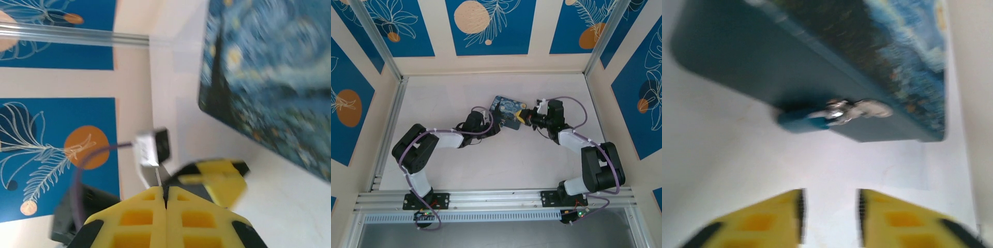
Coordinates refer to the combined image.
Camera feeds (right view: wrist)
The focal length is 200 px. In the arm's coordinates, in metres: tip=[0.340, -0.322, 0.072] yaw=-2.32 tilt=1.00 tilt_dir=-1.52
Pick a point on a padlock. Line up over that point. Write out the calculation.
Padlock: pixel (805, 120)
Going straight down, the gripper lands at: (772, 190)
Error right in the picture ≈ 0.004 m
Error up in the picture ≈ 0.042 m
Picture right, in the arm's axes = (cos(yaw), sin(yaw)) = (cos(-2.32), sin(-2.32)) = (-0.681, -0.732)
Picture up, in the arm's axes = (-sin(yaw), cos(yaw)) = (0.732, -0.681)
Move = error right * picture right + error up * picture up = 0.004 * (-0.681, -0.732) + 0.042 * (0.732, -0.681) = (0.028, -0.032) m
Target = tip + move = (0.340, -0.322) + (0.028, -0.032) = (0.368, -0.354) m
Distance to move = sqrt(0.028^2 + (-0.032)^2) = 0.043 m
Lined up already (within 0.02 m)? 0.043 >= 0.02, so no
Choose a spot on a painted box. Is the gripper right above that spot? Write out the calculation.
Painted box: pixel (739, 56)
Going straight down, the gripper lands at: (772, 190)
Error right in the picture ≈ -0.042 m
Error up in the picture ≈ 0.060 m
Picture right, in the arm's axes = (cos(yaw), sin(yaw)) = (cos(-2.32), sin(-2.32)) = (-0.681, -0.732)
Picture up, in the arm's axes = (-sin(yaw), cos(yaw)) = (0.732, -0.681)
Move = error right * picture right + error up * picture up = -0.042 * (-0.681, -0.732) + 0.060 * (0.732, -0.681) = (0.073, -0.010) m
Target = tip + move = (0.340, -0.322) + (0.073, -0.010) = (0.413, -0.332) m
Distance to move = sqrt(0.073^2 + (-0.010)^2) = 0.074 m
Lined up (within 0.02 m)? 0.074 >= 0.02, so no
